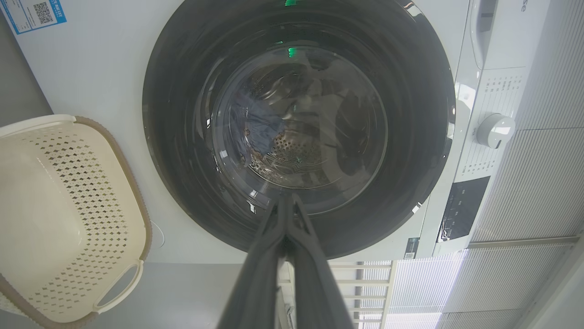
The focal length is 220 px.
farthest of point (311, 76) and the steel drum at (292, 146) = steel drum at (292, 146)
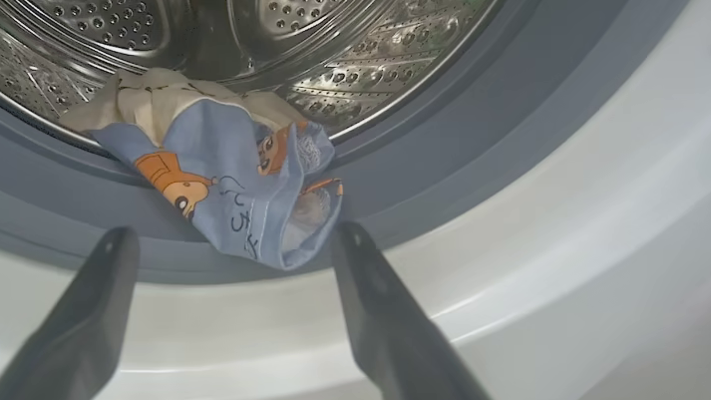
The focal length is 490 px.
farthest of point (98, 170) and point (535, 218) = point (535, 218)
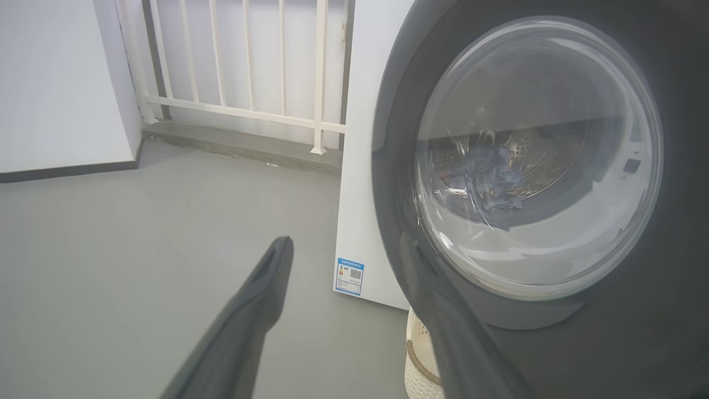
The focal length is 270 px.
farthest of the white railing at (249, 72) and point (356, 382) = white railing at (249, 72)
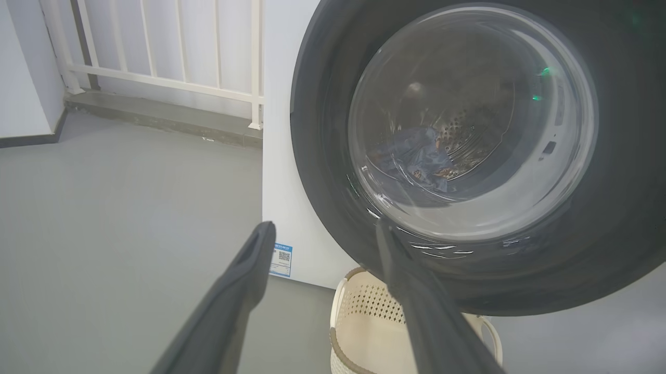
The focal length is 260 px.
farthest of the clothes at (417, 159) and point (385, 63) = clothes at (417, 159)
